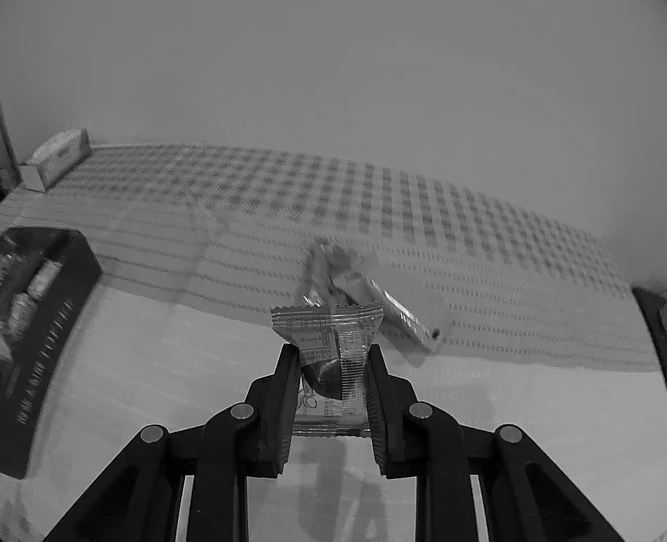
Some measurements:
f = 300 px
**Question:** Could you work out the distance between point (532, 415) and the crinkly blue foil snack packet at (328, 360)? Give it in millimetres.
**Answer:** 213 mm

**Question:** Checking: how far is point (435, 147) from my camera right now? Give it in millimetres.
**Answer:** 396 mm

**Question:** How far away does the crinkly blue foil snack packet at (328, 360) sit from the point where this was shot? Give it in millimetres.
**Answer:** 107 mm

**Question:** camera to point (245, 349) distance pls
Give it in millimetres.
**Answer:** 217 mm

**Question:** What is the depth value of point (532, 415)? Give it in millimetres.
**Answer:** 196 mm

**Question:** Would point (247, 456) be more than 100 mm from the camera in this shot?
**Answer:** no

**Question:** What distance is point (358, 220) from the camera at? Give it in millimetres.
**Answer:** 338 mm

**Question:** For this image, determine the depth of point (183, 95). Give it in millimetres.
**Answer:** 380 mm

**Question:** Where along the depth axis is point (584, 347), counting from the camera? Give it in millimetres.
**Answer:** 246 mm

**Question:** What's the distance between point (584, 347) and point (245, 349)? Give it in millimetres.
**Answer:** 352 mm

